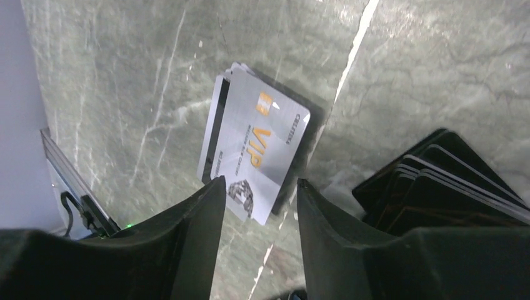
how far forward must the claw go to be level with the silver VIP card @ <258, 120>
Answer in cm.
2.7 centimetres
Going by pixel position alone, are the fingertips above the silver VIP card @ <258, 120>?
no
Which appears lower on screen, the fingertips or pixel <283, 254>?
pixel <283, 254>
